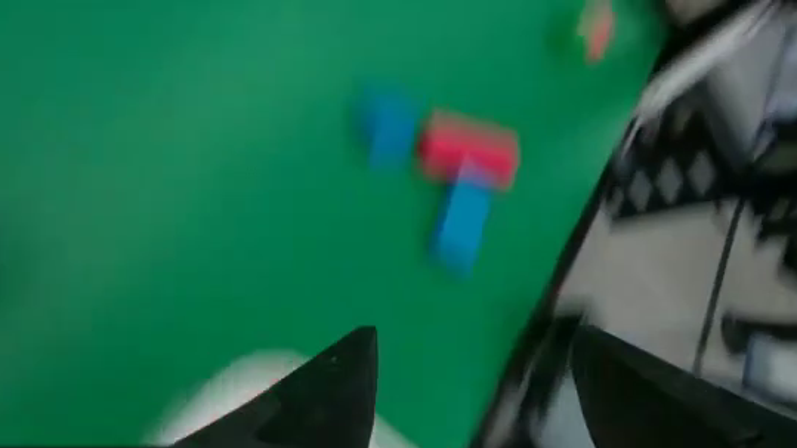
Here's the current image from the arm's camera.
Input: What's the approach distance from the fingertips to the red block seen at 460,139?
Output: Estimated 23.0 centimetres.
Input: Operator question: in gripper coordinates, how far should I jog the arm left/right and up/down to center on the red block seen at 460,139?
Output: Go 1.1 centimetres right and 2.9 centimetres up.
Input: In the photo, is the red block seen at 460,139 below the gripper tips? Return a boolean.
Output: False.
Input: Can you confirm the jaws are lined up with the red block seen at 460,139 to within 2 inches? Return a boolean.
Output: True
